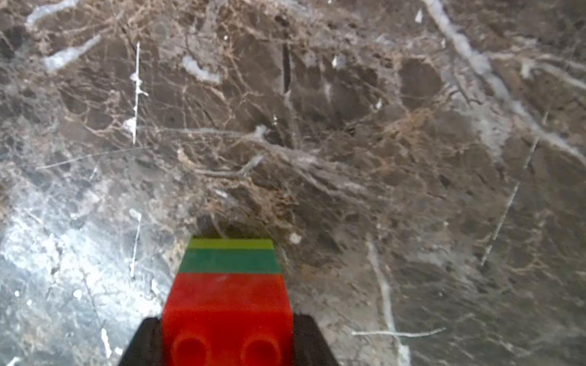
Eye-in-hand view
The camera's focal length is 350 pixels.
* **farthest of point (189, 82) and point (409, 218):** point (409, 218)
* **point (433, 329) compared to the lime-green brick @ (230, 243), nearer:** the lime-green brick @ (230, 243)
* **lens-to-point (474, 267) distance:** 0.151 m
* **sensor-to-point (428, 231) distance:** 0.146 m
